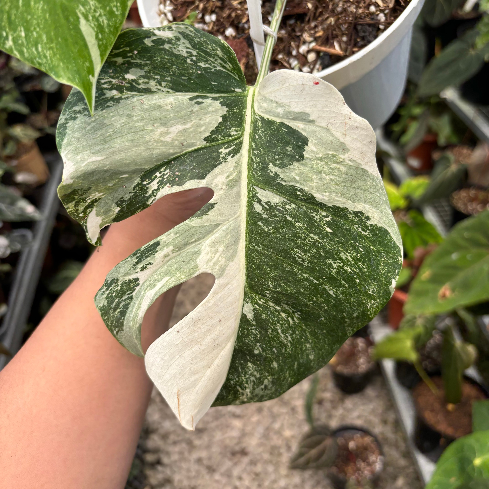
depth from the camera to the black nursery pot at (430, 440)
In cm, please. about 87.4cm
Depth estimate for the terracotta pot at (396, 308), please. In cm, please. about 97.8cm
